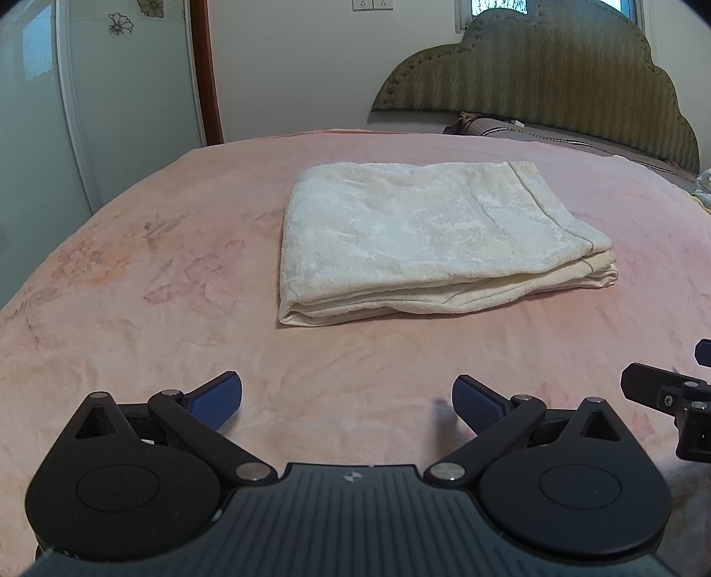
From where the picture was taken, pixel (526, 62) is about 40.8 in away.
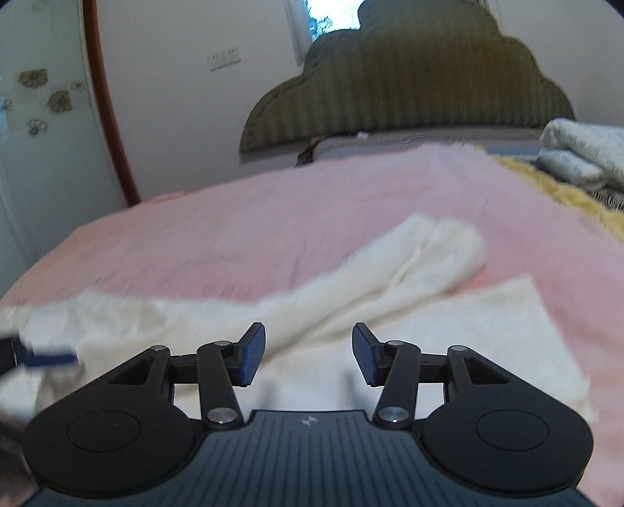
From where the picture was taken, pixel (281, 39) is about 45.5 in away.
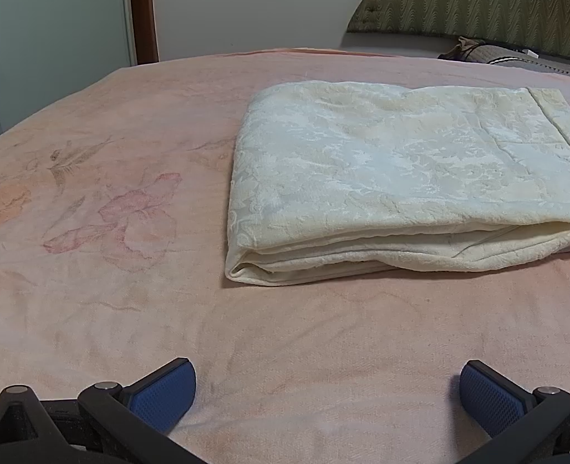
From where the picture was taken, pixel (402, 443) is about 4.4 in away.
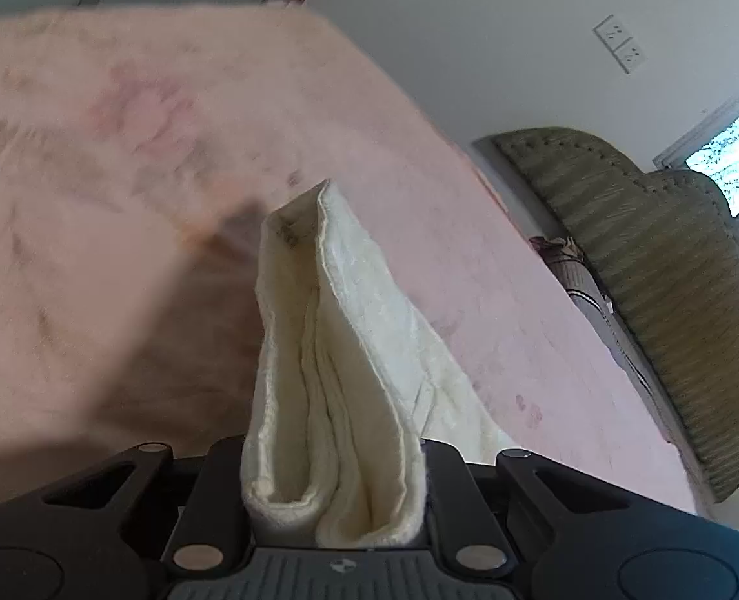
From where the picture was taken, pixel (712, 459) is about 68.8 in away.
